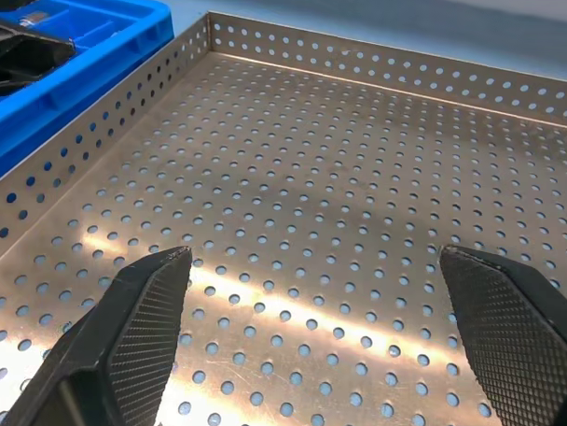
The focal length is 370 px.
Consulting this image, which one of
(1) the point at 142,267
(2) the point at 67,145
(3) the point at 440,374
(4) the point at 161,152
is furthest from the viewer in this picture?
(4) the point at 161,152

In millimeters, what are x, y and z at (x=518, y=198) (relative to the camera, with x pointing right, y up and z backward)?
(198, 12, -313)

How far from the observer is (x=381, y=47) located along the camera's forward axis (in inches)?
15.02

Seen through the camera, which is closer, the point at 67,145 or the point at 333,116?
the point at 67,145

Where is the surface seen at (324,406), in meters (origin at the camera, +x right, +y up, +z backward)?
(0.022, -0.102, -0.194)

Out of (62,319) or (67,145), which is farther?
(67,145)

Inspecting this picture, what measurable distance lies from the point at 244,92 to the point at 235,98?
1.6 centimetres

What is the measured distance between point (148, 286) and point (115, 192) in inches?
9.23

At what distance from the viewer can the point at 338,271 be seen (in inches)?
9.86

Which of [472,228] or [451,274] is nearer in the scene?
[451,274]

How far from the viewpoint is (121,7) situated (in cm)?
35.8

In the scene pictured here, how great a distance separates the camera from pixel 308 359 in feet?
0.688

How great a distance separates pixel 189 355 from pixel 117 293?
151 millimetres

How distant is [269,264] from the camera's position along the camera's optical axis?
25.0cm

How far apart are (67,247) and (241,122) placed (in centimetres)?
18.8

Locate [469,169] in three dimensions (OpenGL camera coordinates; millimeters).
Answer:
(164, 38, -329)

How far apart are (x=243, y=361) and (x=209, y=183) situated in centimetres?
14.5

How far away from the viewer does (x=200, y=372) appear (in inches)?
7.89

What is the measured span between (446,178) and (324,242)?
0.132 m

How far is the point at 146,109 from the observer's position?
0.349 metres

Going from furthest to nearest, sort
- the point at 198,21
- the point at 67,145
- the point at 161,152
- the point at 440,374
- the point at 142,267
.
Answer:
the point at 198,21 > the point at 161,152 > the point at 67,145 > the point at 440,374 > the point at 142,267

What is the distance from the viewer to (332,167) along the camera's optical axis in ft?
1.049

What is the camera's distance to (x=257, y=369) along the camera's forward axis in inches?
8.03
